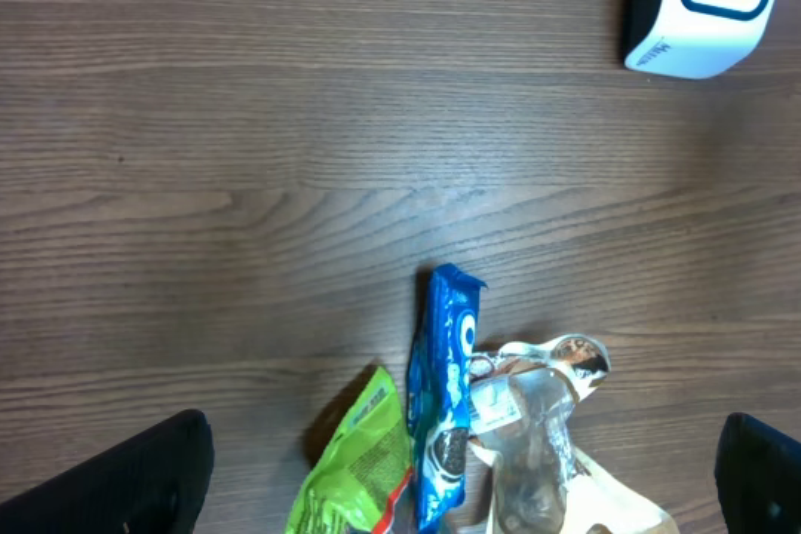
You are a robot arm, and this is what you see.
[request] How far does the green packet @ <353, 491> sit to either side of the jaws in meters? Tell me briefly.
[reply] 0.066 m left, more or less.
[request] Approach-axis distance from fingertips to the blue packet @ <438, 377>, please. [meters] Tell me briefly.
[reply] 0.198 m forward.
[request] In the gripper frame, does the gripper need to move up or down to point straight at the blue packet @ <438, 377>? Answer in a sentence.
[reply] Shift down.
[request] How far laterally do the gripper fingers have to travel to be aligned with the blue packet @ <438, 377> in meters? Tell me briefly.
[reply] Estimate: 0.014 m left.
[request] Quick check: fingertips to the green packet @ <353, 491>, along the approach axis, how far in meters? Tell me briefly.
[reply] Around 0.140 m to go.
